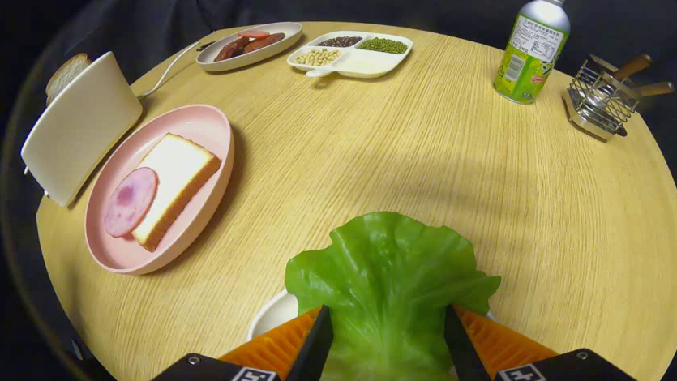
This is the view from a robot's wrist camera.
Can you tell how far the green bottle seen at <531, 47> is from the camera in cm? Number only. 19
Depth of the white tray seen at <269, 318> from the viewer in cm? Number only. 16
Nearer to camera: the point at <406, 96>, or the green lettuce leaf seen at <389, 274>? green lettuce leaf seen at <389, 274>
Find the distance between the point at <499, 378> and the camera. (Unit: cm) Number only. 5
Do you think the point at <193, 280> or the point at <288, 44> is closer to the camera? point at <193, 280>
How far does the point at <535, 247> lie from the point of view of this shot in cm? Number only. 16
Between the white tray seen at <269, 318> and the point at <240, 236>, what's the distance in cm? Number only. 8
